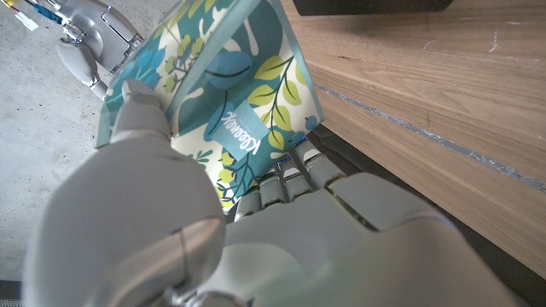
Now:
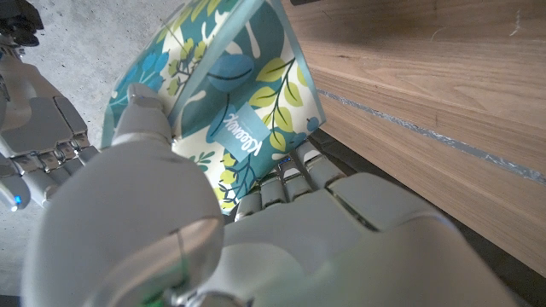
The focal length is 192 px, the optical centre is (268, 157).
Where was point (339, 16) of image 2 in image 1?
[342, 21]
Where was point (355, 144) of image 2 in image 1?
[353, 139]
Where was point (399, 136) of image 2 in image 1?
[395, 132]
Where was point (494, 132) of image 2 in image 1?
[476, 133]
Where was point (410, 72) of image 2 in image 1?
[405, 76]
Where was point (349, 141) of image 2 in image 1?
[347, 135]
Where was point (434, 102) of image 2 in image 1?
[426, 104]
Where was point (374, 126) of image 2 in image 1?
[371, 123]
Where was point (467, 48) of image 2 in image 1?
[454, 59]
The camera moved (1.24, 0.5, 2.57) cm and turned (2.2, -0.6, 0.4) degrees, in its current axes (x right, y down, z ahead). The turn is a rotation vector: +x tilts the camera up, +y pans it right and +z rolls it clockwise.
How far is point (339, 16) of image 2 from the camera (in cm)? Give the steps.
Match in image 1: (342, 21)
Lens distortion: small, but non-square pixels can throw off triangulation
Depth ≈ 28.7 cm
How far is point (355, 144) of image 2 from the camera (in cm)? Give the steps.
Match in image 1: (353, 139)
Lens distortion: small
Corrected for the turn = (353, 139) rotated by (-2.2, 0.6, -0.4) degrees = (355, 146)
Disparity in y = 146 - 144 = 2 px, too small to triangulate
Depth ≈ 60.5 cm
